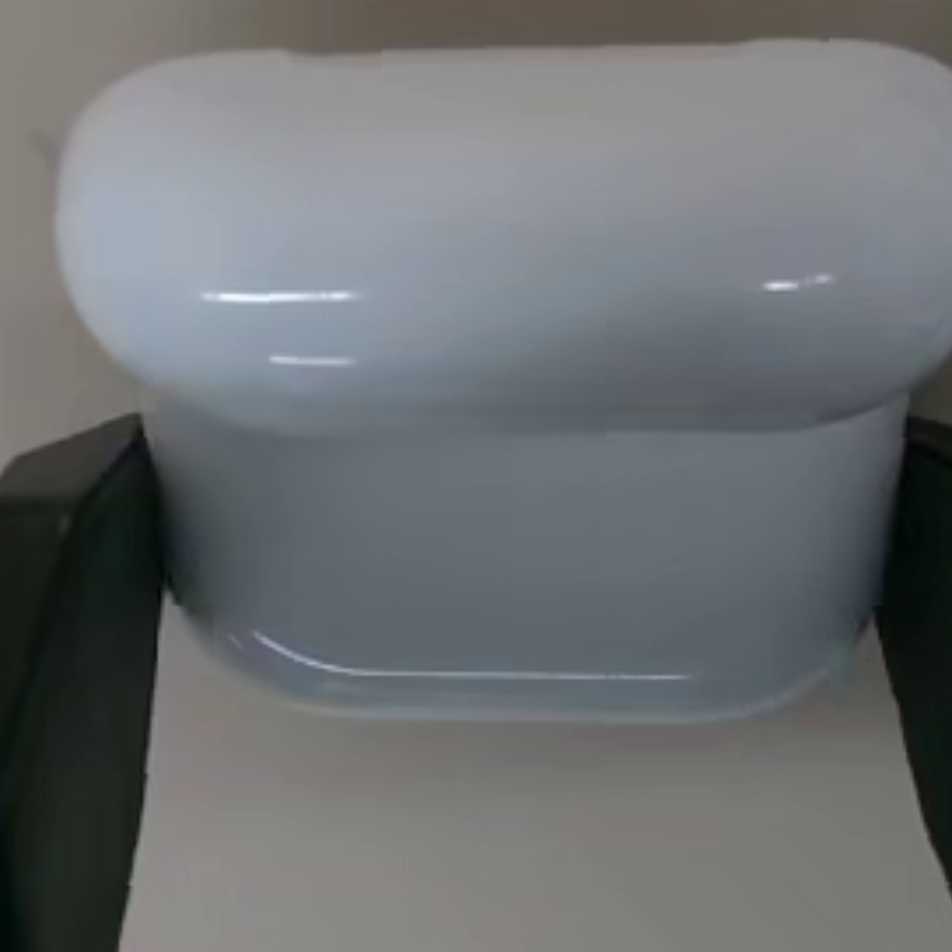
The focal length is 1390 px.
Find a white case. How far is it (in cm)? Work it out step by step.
Location: (530, 386)
Opposite edges: (148, 394), (925, 375)
Span in pixels = √((925 - 148)² + (394 - 375)²) = 777 px
Actual span ≈ 4.3 cm
Distance = focal length × actual span / span in pixels = 1390 × 4.3 / 777 = 7.7 cm
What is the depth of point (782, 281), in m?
0.07
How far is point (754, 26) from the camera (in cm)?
8.8
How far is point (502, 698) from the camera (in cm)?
9.3
